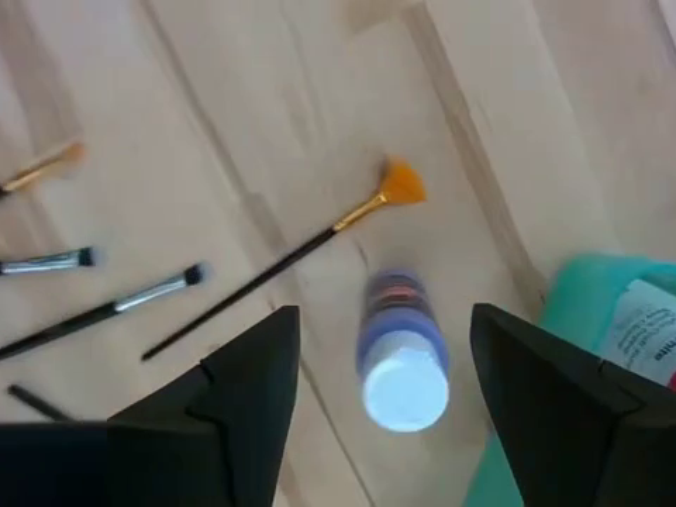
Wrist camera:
Operator: How far is the spot at pixel (x=100, y=185) from me, looking through this camera? Answer in cm. Return JSON.
Robot: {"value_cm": 23.9}
Operator: Judging from the image, how far is the fan brush at (x=313, y=242) from the purple bottle at (x=400, y=351)? Answer in cm. Return JSON.
Robot: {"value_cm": 10.3}
Operator: Judging by depth only, is the fan brush at (x=313, y=242) nearer to the viewer than the purple bottle at (x=400, y=351)? Return JSON.
Robot: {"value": false}
Operator: Find the depth of the spot at pixel (x=448, y=235). Answer in cm. Return JSON.
Robot: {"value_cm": 22.7}
